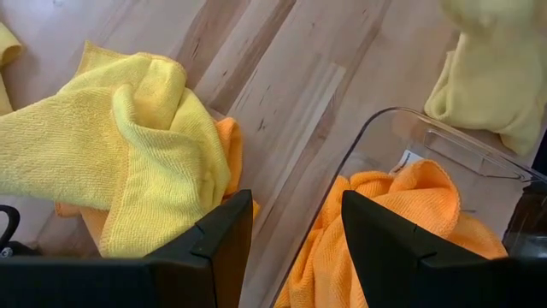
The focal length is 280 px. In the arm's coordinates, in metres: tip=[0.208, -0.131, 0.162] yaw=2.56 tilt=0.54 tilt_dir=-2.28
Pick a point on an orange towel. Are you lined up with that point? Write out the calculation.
Orange towel: at (416, 192)
Going straight down, the gripper lands at: (273, 207)
Error right in the image: about 0.108 m
Error up in the image: about 0.010 m
Image right, in the arm's axes = (cos(yaw), sin(yaw)) = (cos(2.56), sin(2.56)) = (-0.836, 0.549)
Image up, in the arm's axes = (-sin(yaw), cos(yaw)) = (-0.549, -0.836)
Move = error right * image right + error up * image up = 0.108 * (-0.836, 0.549) + 0.010 * (-0.549, -0.836) = (-0.096, 0.051) m
Goal = tip + move = (0.208, -0.131) + (-0.096, 0.051) = (0.112, -0.080) m
Length of the move = sqrt((-0.096)^2 + 0.051^2) = 0.109 m
Lined up (within 0.02 m)? 0.109 >= 0.02, so no
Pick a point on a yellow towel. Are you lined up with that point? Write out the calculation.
Yellow towel: at (489, 95)
Going straight down, the gripper lands at: (273, 207)
Error right in the image: about 0.215 m
Error up in the image: about 0.109 m
Image right, in the arm's axes = (cos(yaw), sin(yaw)) = (cos(2.56), sin(2.56)) = (-0.836, 0.549)
Image up, in the arm's axes = (-sin(yaw), cos(yaw)) = (-0.549, -0.836)
Move = error right * image right + error up * image up = 0.215 * (-0.836, 0.549) + 0.109 * (-0.549, -0.836) = (-0.240, 0.027) m
Goal = tip + move = (0.208, -0.131) + (-0.240, 0.027) = (-0.032, -0.104) m
Length of the move = sqrt((-0.240)^2 + 0.027^2) = 0.242 m
Lined up (within 0.02 m)? 0.242 >= 0.02, so no
